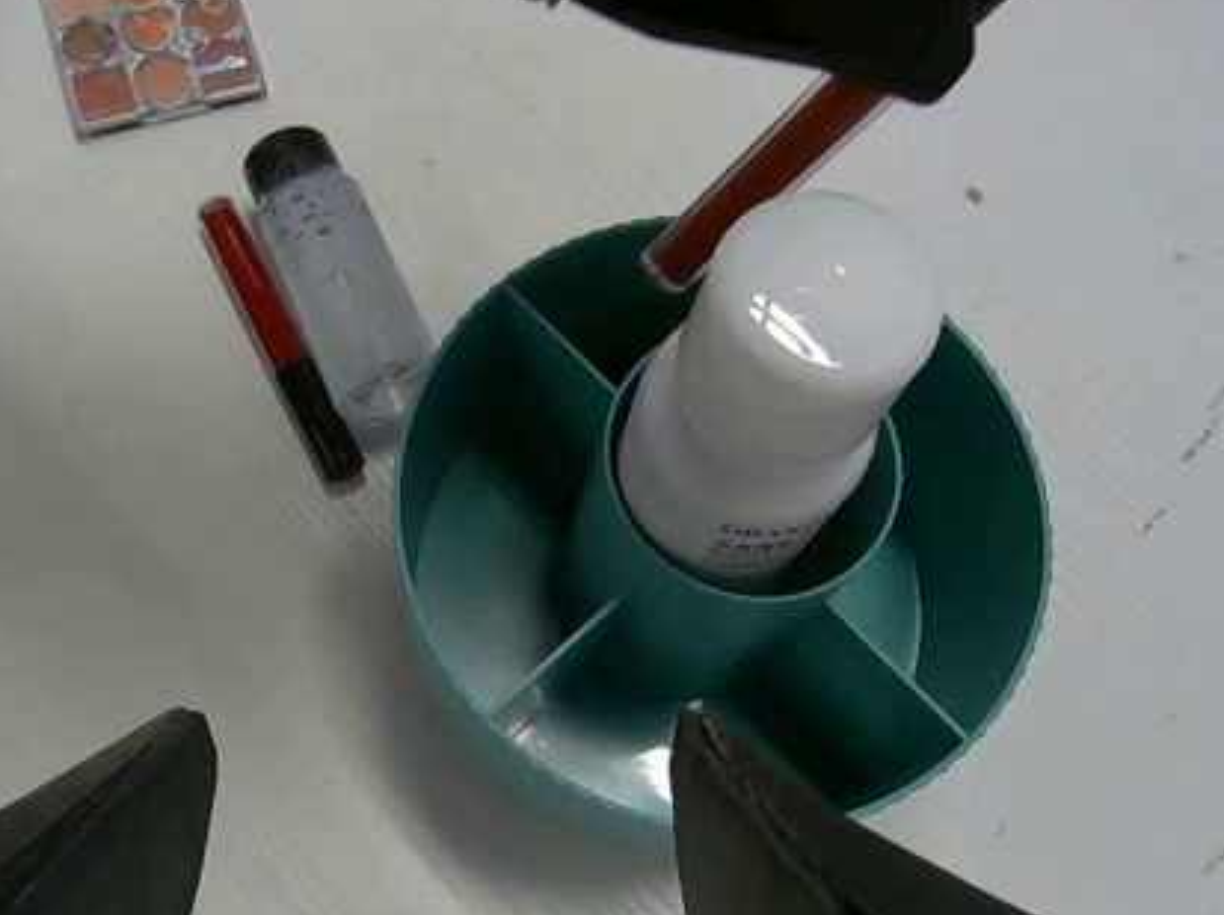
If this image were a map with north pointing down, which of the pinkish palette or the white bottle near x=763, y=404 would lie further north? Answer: the white bottle
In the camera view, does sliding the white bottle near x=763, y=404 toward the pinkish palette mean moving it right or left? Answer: left
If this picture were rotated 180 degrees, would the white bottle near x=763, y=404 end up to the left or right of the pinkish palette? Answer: left
